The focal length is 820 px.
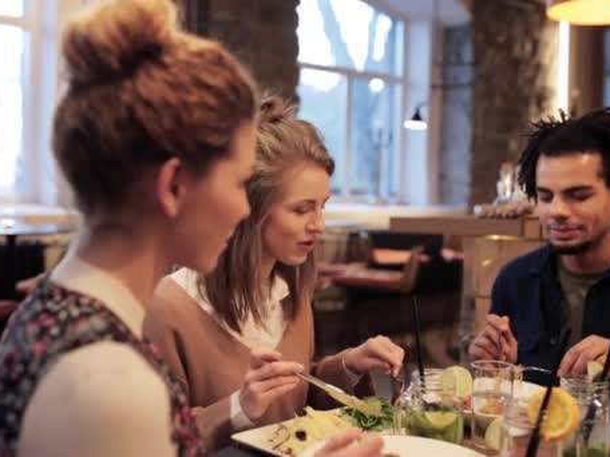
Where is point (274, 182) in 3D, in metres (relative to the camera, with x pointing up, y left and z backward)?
(0.10, 0.07, -1.81)

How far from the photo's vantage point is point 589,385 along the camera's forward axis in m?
1.31

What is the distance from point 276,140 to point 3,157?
399cm

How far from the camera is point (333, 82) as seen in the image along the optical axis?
7.42m

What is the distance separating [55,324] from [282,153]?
42.2 inches

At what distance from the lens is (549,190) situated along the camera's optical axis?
2.22 m

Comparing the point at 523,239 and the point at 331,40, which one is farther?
the point at 331,40

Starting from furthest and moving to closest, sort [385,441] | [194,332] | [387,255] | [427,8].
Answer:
[427,8] > [387,255] > [194,332] > [385,441]

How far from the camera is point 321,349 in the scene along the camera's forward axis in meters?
6.31

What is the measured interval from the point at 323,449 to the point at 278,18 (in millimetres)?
5497

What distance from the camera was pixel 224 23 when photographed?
581 centimetres

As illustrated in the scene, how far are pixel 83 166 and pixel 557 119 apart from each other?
182 cm

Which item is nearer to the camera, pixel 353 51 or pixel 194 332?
pixel 194 332

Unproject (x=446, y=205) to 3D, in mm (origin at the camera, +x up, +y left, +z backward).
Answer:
(235, -1417, -8254)

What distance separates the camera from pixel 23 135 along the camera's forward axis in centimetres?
540

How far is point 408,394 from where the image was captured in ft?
4.63

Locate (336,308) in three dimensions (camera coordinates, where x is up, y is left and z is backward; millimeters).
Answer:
(-630, -248, -6478)

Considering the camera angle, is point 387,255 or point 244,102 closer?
point 244,102

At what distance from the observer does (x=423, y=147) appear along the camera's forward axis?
821 cm

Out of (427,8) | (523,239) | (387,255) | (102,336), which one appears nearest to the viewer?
(102,336)

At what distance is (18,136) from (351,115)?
3263mm

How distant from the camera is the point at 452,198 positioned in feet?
26.9

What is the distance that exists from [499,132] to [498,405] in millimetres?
7290
